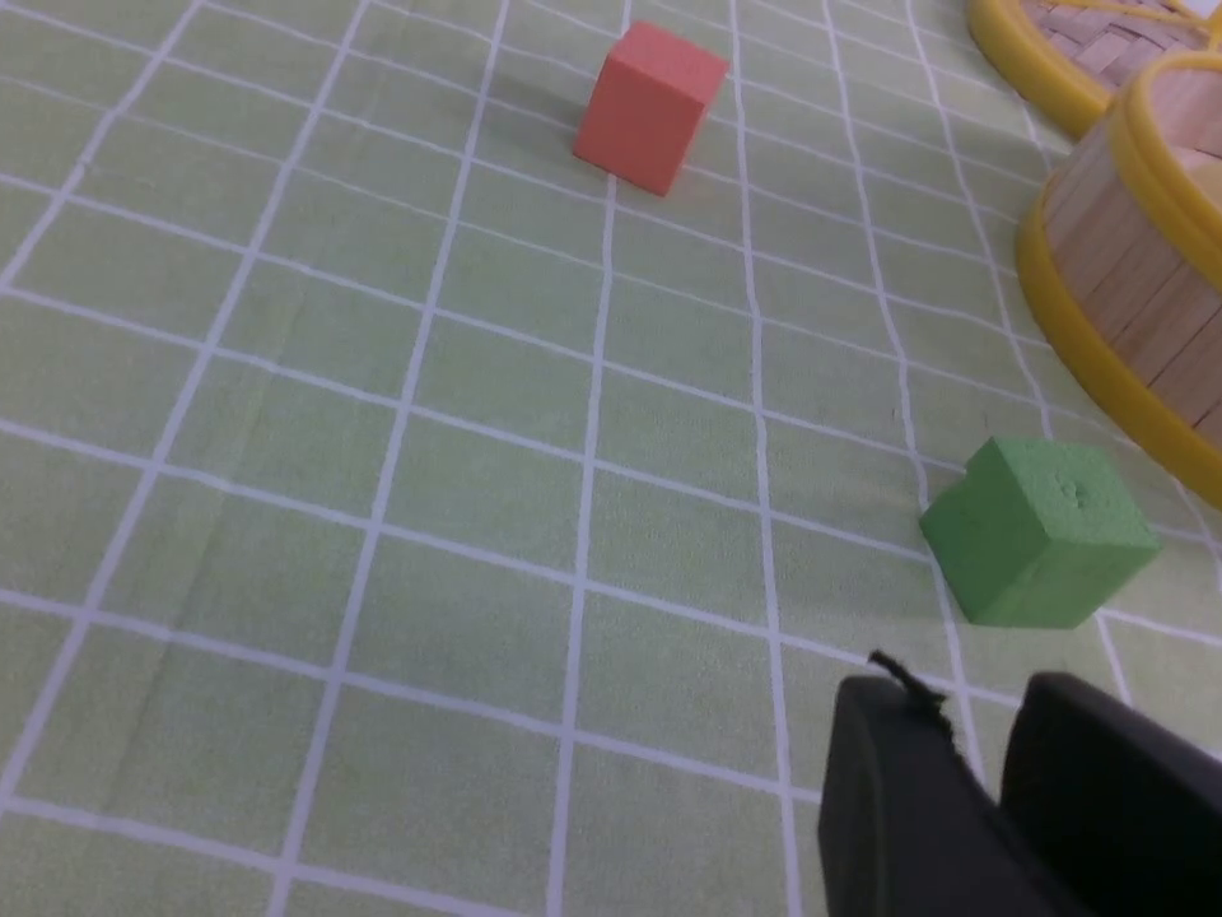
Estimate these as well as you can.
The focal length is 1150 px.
Depth comparison between the green cube and the basket seen at (x=1181, y=322): which is farther?
The basket
Let's figure out how wide the green cube is.
4.9 centimeters
